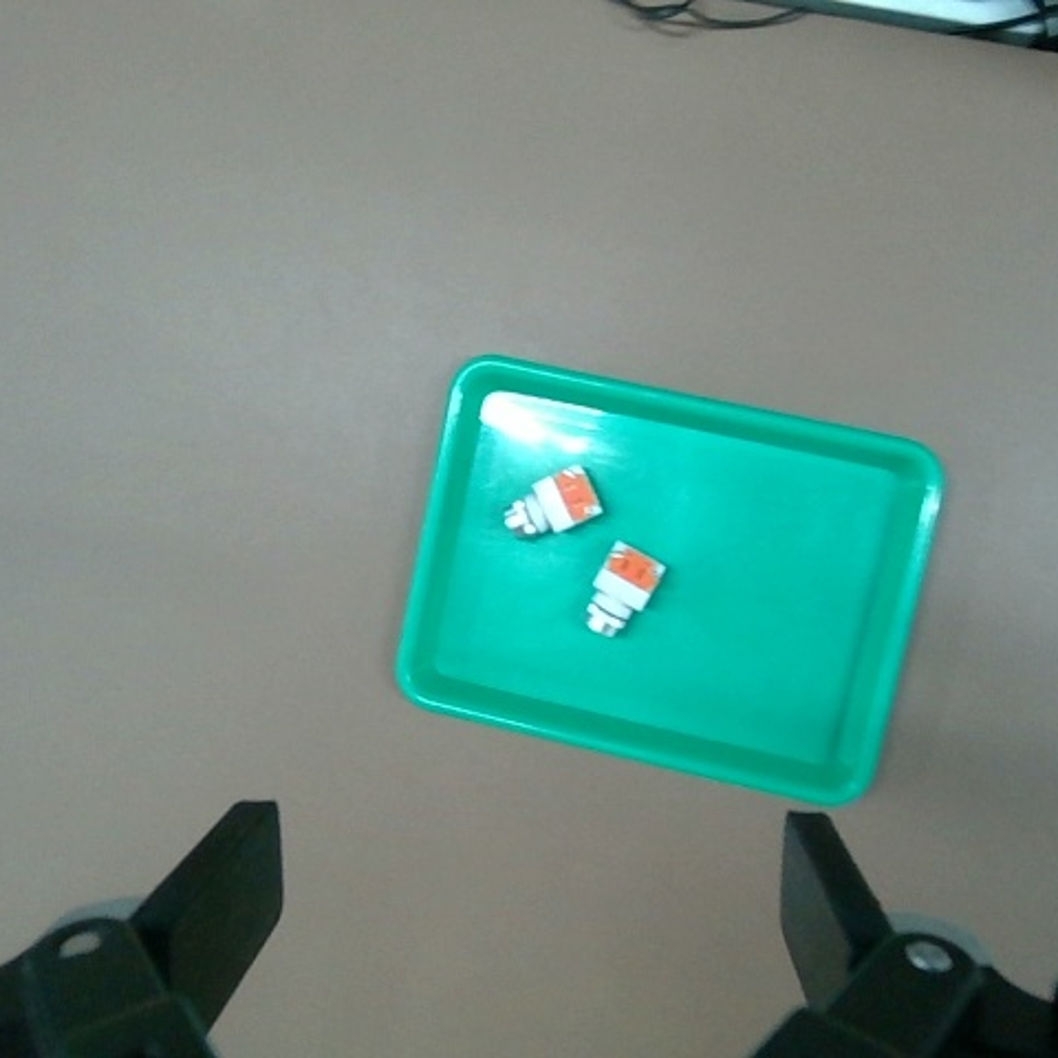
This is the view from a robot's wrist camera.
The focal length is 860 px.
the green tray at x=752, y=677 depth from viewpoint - 60.6 centimeters.
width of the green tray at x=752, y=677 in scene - 33.8 centimeters.
